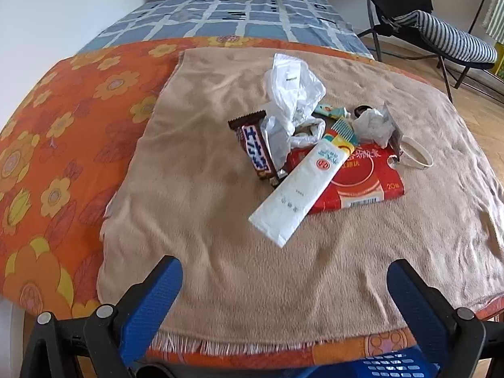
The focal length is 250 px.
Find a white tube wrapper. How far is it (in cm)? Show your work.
Pixel: (301, 192)
Opposite edges: (288, 175), (318, 198)
Size in the image = sqrt((318 - 288)**2 + (198 - 175)**2) = 38 px
Real size ~ 3.8 cm
Distance = focal length * real size / size in the image = 250 * 3.8 / 38 = 25.0 cm
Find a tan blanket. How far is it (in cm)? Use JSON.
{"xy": [220, 240], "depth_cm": 23.4}
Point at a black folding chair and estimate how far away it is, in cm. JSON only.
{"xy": [421, 11], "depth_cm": 70.7}
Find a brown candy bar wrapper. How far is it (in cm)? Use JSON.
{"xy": [256, 148], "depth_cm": 25.5}
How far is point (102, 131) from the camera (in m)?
0.308
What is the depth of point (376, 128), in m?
0.310
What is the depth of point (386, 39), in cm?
159.0
